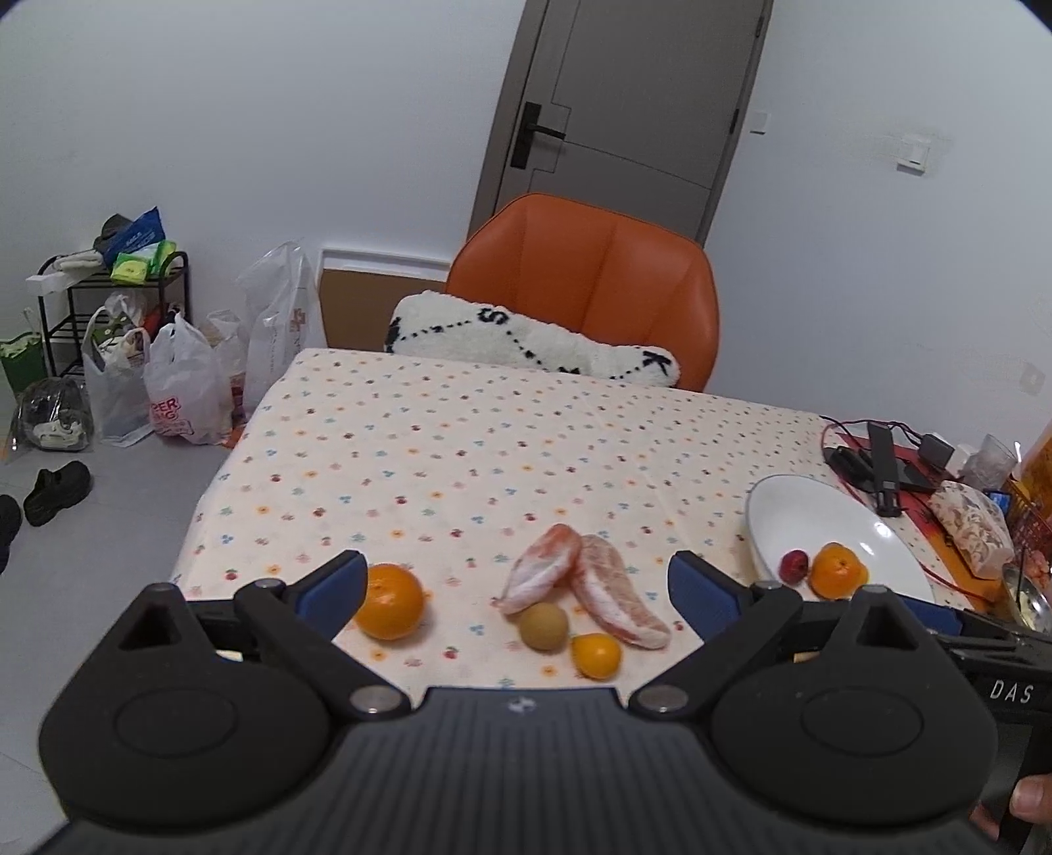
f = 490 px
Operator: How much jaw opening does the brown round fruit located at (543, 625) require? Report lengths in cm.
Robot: approximately 2.7 cm
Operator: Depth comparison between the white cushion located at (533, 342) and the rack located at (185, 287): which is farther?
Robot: the rack
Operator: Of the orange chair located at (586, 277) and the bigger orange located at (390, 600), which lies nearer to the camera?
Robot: the bigger orange
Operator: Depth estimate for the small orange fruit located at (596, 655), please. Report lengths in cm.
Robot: approximately 23.7 cm
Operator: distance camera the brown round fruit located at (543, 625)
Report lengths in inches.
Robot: approximately 9.6 in
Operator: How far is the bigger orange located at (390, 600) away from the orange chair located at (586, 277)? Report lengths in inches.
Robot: approximately 29.7 in
